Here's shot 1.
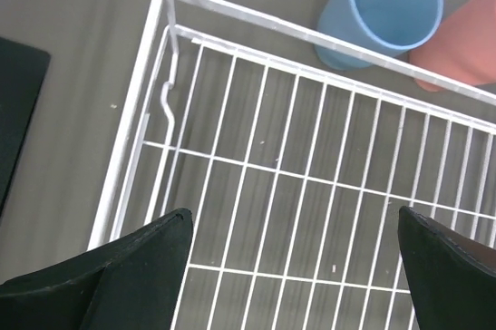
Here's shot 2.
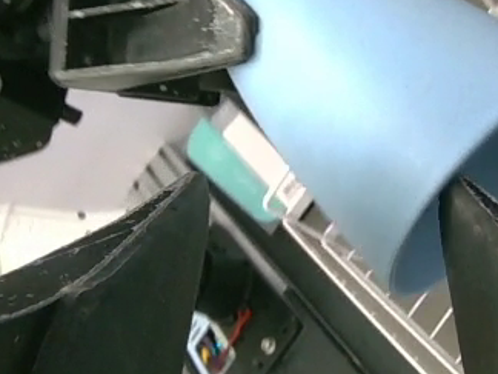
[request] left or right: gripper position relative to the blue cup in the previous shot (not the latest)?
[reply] left
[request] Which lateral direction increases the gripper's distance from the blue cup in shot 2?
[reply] left
